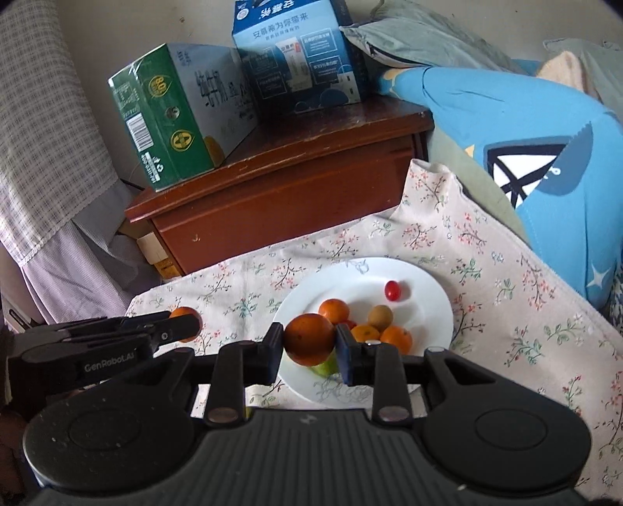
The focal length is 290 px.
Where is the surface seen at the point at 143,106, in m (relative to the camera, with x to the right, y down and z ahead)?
(-0.226, -0.213, 0.310)

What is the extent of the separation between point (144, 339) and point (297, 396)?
0.179 metres

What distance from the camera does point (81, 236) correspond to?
1.627ft

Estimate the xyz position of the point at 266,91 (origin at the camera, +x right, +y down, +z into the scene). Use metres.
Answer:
(-0.090, -0.372, 0.551)

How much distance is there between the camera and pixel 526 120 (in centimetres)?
16.2

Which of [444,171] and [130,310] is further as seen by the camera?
[130,310]

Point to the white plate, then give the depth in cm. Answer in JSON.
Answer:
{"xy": [428, 288], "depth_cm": 31.3}

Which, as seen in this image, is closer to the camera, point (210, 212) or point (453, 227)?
point (453, 227)

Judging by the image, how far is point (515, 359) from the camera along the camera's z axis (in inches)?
8.63

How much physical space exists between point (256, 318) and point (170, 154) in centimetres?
26.0

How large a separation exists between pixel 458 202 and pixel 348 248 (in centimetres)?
17.8

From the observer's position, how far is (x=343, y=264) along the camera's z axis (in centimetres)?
38.7

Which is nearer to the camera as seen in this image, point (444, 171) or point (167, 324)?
point (167, 324)

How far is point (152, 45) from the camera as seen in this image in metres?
0.541

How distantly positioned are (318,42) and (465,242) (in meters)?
0.448

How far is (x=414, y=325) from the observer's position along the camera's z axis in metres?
0.291

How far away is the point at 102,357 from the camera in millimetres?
120

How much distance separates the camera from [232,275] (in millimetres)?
456
